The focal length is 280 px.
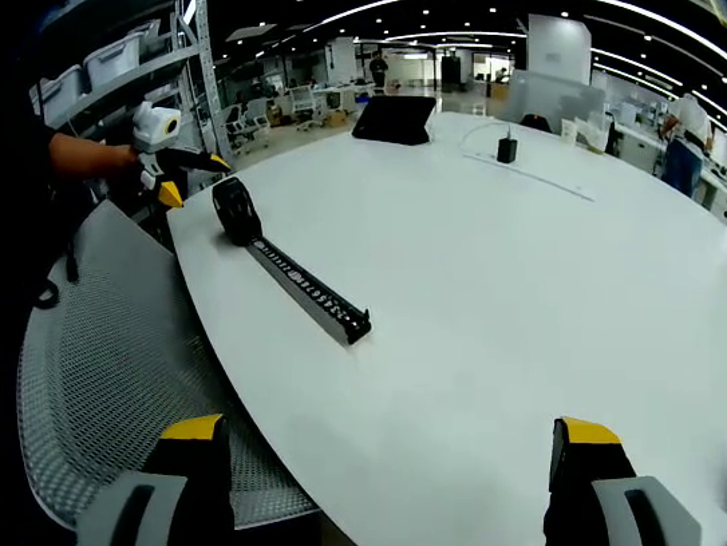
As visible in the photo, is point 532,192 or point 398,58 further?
point 398,58

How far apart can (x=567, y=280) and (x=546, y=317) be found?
6.9cm

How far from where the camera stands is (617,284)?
0.751 feet

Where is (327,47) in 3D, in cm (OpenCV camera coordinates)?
(-79.4, -420.4, 404.3)

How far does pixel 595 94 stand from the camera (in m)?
0.651

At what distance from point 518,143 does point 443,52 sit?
5.519 metres

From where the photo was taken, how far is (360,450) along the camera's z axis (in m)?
0.156

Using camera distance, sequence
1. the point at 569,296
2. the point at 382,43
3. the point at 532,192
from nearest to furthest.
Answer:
the point at 569,296 → the point at 532,192 → the point at 382,43

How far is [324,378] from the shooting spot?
0.201 m

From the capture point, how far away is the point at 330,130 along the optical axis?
326.9cm

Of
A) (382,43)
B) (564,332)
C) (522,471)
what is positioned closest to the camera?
(522,471)

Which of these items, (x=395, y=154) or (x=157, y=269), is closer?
(x=157, y=269)

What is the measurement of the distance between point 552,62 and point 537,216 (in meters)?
5.049

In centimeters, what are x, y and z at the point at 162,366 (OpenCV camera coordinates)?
(-17.3, 7.6, 18.8)

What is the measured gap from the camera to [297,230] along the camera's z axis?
1.201 ft

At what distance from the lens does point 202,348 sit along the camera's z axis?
0.833 feet

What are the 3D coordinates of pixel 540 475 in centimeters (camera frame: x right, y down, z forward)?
(10.8, 13.0, 11.9)

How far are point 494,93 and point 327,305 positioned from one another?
586.2cm

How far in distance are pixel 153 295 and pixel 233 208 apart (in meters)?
0.155

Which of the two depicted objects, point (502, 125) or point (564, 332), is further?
point (502, 125)

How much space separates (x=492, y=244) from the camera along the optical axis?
304 mm

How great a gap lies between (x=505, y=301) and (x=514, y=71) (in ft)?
4.070

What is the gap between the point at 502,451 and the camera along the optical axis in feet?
0.457
